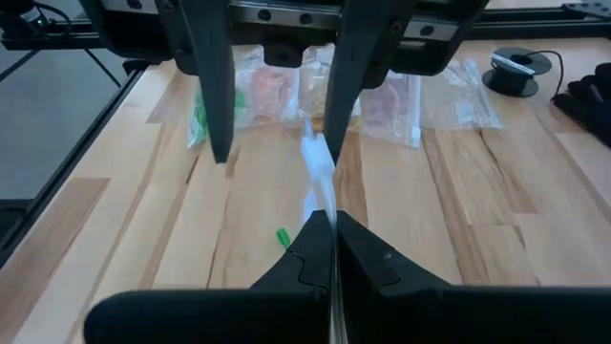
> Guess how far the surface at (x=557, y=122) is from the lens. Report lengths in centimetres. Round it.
36 centimetres
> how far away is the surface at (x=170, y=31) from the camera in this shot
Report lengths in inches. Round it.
5 inches
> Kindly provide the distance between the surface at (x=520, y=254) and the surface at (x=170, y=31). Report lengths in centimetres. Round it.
30 centimetres
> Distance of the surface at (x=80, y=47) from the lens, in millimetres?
541 millimetres
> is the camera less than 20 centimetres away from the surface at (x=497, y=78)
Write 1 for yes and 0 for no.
0
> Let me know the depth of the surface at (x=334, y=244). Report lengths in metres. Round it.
0.09 metres
